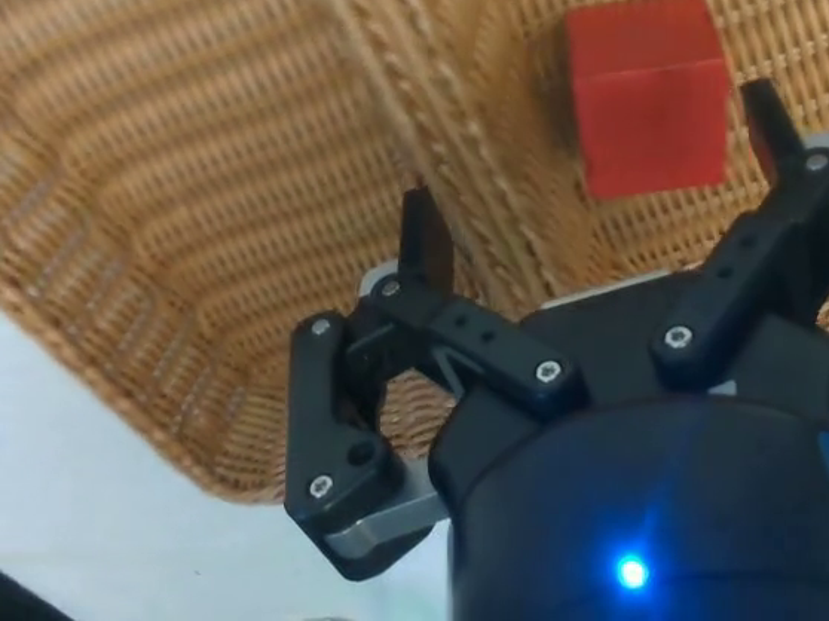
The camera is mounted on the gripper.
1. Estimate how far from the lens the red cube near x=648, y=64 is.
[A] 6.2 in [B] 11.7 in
B
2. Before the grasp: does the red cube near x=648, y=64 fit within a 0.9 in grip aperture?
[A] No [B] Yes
A
